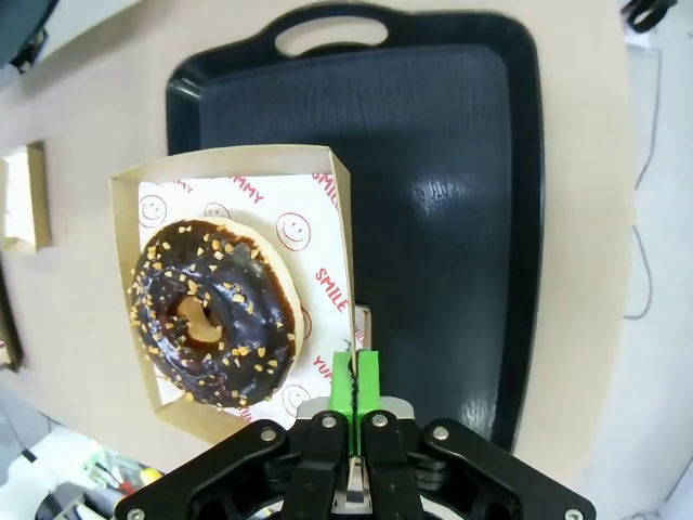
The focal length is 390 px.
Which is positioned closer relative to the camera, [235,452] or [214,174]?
[235,452]

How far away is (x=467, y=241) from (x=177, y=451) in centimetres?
43.5

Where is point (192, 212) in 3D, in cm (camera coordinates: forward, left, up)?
(16.9, 7.3, 2.5)

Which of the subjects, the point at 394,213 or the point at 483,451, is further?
the point at 394,213

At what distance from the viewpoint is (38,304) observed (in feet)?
1.51

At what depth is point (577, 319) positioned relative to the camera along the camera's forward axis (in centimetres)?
26.6

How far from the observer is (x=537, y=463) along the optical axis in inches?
12.05

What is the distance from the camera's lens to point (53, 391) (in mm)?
518

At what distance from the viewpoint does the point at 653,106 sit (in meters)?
0.21

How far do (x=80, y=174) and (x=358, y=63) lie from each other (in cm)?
33.5

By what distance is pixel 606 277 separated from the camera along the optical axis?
252 millimetres

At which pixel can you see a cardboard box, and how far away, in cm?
(314, 217), 15.6 cm

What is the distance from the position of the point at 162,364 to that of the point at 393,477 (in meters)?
0.13

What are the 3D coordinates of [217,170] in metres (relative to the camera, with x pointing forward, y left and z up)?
(0.157, 0.057, 0.041)

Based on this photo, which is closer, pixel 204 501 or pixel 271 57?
pixel 204 501

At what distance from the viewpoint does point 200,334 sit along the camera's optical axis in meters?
0.16

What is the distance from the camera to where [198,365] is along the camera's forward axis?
0.16 m

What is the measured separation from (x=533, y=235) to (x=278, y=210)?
171 millimetres
